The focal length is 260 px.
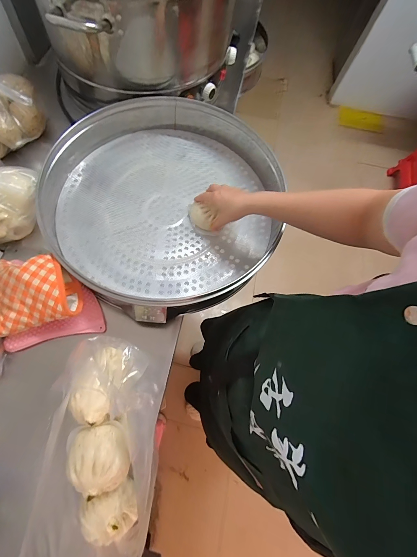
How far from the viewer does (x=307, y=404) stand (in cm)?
23.0

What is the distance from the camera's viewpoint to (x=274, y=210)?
48.1cm

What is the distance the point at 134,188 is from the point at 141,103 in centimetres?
21.1

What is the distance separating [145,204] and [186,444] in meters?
1.065

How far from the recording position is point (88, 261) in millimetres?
530

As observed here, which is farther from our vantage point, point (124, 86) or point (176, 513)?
point (176, 513)

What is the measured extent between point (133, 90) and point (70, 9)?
183 mm

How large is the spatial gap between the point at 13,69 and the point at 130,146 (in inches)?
19.66

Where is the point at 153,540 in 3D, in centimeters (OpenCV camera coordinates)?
(-22.7, 100.5, 102.0)

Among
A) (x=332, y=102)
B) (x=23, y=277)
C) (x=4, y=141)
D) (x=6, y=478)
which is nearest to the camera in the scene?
(x=23, y=277)

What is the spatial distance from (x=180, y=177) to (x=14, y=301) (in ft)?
1.528

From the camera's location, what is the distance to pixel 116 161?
62.9cm

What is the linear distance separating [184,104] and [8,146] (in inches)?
17.67

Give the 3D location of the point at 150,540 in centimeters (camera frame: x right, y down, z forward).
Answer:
(-23.8, 100.7, 101.8)

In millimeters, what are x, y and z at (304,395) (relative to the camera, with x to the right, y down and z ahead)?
(77, 97, 233)

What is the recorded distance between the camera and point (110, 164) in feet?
2.036

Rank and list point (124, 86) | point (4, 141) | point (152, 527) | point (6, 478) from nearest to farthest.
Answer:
point (6, 478), point (4, 141), point (124, 86), point (152, 527)

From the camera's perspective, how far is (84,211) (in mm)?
572

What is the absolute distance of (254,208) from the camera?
49.4cm

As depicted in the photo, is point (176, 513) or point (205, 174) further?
point (176, 513)

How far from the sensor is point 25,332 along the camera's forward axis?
458mm

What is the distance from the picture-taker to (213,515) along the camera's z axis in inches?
42.95

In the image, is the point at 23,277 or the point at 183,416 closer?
the point at 23,277
